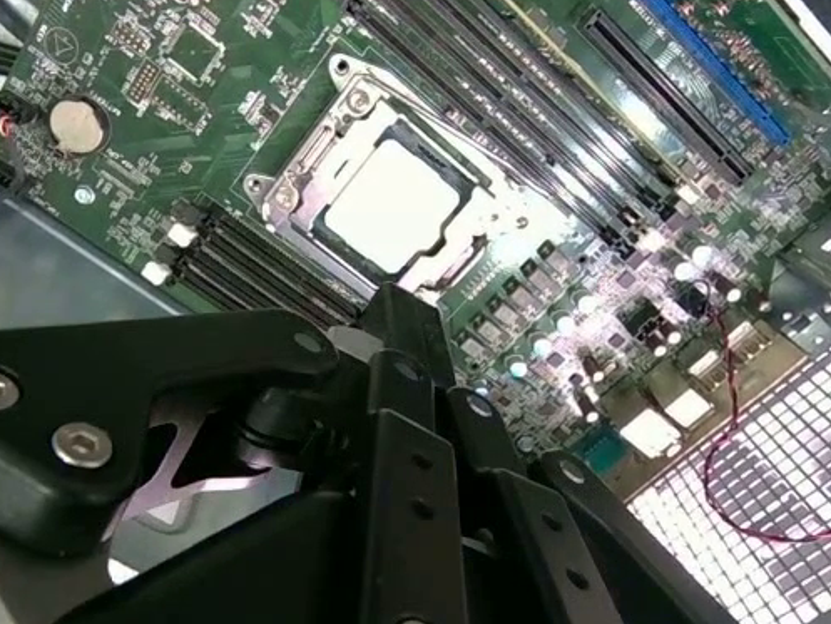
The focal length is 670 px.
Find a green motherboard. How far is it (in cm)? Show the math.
Location: (577, 156)
Opposite edges: (50, 212), (825, 212)
Size in pixels = 825 − 50 = 775 px
True size ≈ 32.1 cm
Depth = focal length × true size ÷ size in pixels = 670 × 32.1 ÷ 775 = 27.8 cm
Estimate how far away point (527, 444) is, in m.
0.328
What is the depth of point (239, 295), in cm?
28.9
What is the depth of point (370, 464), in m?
0.088
